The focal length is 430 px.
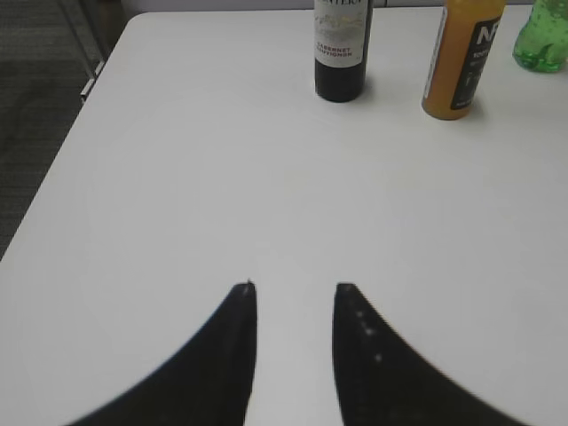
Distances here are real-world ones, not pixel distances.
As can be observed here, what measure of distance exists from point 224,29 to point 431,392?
67.5 cm

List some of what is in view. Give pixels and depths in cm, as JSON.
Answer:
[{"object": "green bottle", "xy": [541, 35], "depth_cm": 51.5}, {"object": "wine bottle", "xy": [342, 49], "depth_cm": 48.3}]

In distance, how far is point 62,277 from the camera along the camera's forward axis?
406 mm

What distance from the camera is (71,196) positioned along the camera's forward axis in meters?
0.472

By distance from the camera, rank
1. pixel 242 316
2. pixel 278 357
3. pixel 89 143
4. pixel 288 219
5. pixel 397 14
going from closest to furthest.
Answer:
pixel 242 316 < pixel 278 357 < pixel 288 219 < pixel 89 143 < pixel 397 14

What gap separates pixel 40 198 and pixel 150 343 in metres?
0.226

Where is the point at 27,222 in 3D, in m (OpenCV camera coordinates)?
(-0.267, 0.022, 0.453)

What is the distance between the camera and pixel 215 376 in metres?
0.075

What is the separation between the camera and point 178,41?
0.659m

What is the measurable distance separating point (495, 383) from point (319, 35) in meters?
0.375

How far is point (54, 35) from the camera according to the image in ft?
7.070

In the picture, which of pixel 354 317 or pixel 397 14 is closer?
pixel 354 317

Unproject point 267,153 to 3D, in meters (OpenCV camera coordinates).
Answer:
(-0.021, -0.054, 0.490)

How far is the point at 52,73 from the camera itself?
1.932m

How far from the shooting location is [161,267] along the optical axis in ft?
1.326

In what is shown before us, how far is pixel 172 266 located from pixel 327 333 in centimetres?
15.5

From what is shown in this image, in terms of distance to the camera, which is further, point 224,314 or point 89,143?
point 89,143

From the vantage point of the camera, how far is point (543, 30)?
0.511 meters
